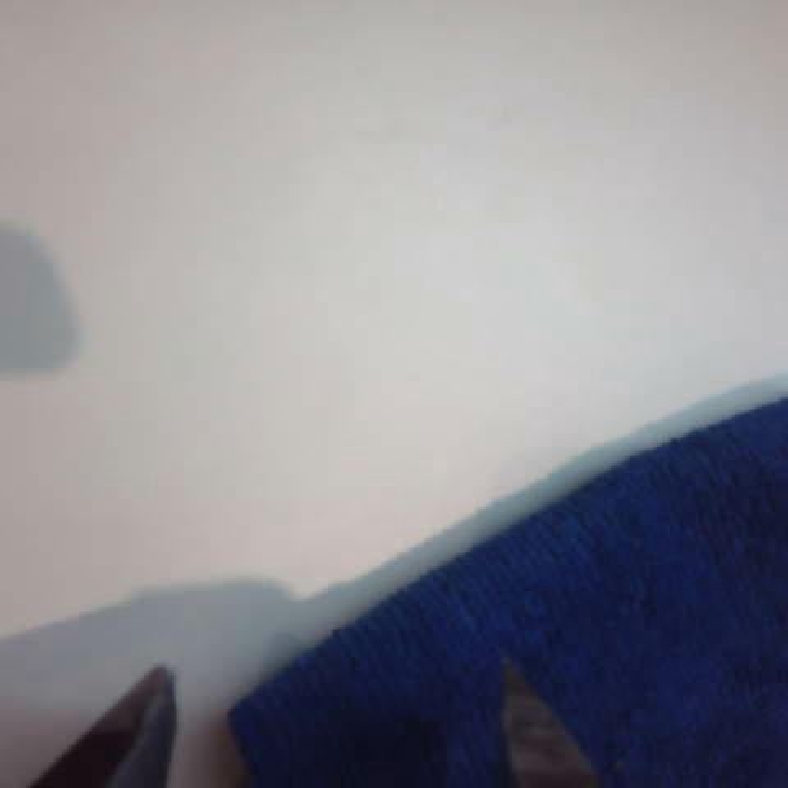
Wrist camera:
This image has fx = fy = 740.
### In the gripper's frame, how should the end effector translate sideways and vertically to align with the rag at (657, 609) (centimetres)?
5.4 cm to the right; 2.1 cm down

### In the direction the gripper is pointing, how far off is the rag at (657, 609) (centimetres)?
3.7 cm

